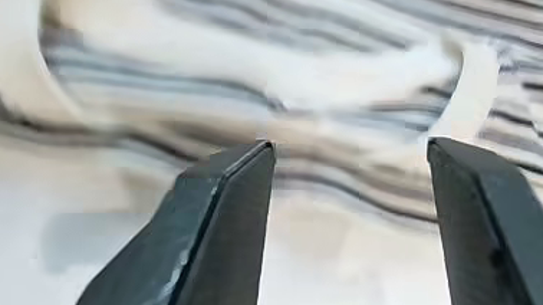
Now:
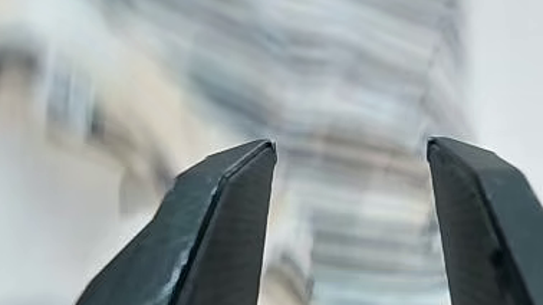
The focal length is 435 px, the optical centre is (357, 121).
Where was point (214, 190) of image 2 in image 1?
on the gripper
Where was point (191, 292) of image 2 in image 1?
on the gripper
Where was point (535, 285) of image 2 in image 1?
on the gripper
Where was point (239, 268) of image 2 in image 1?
on the gripper
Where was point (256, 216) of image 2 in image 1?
on the gripper
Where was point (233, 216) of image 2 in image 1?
on the gripper
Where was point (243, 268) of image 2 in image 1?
on the gripper
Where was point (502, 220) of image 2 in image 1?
on the gripper
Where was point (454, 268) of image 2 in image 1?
on the gripper
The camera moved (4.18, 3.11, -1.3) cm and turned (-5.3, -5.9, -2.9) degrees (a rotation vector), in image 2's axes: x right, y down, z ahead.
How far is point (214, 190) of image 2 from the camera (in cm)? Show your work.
Same point in image 1: it moves with the camera, so can't triangulate
Depth ≈ 7.2 cm
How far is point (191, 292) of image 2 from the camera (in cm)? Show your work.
Same point in image 1: it moves with the camera, so can't triangulate
Depth ≈ 5.9 cm
